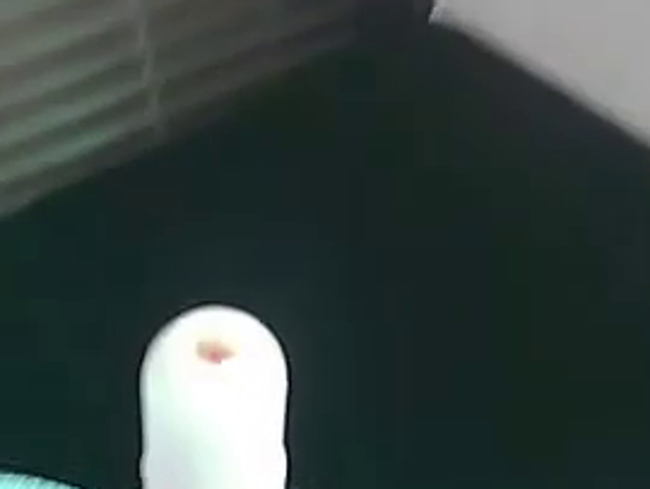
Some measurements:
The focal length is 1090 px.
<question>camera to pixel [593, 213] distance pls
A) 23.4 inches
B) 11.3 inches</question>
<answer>A</answer>
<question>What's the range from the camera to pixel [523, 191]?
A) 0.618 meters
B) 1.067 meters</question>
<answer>A</answer>
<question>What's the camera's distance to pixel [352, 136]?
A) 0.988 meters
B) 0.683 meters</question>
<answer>B</answer>
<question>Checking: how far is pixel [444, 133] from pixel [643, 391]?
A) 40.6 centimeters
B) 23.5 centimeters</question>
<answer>B</answer>
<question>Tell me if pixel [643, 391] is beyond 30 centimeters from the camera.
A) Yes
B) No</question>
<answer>A</answer>
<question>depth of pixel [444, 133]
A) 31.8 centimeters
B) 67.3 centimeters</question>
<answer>B</answer>
